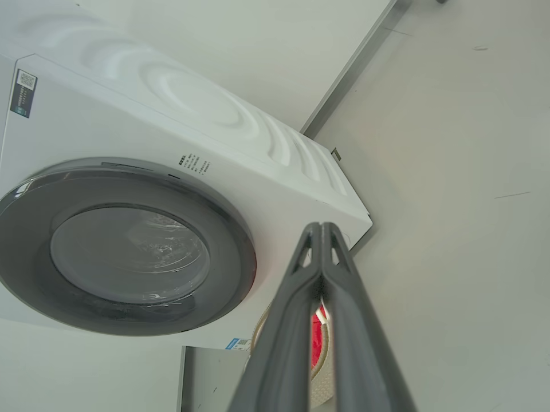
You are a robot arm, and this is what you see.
<question>Depth ordering question: the surface at (164, 391) in front of the surface at (459, 223) relative to the camera? (yes/no)</question>
<answer>no</answer>
<question>Which is nearest the camera out of the surface at (404, 260) and the surface at (458, 302)?</question>
<answer>the surface at (458, 302)</answer>
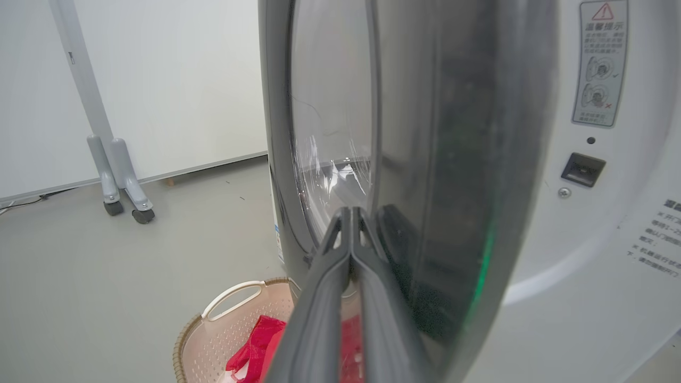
<question>Depth ordering question: the surface at (94, 307) in front of the surface at (59, 363) relative to the camera? (yes/no)</question>
<answer>no</answer>
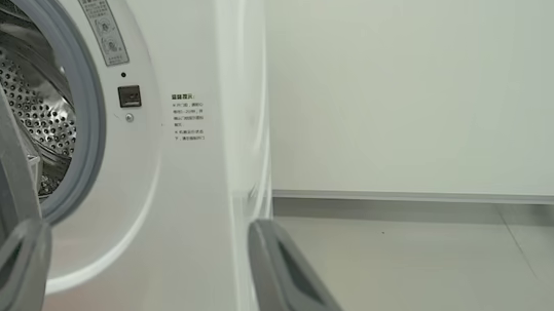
<question>Depth ordering question: the surface at (314, 219) in front of the surface at (405, 89) relative to the camera? (yes/no)</question>
<answer>no</answer>
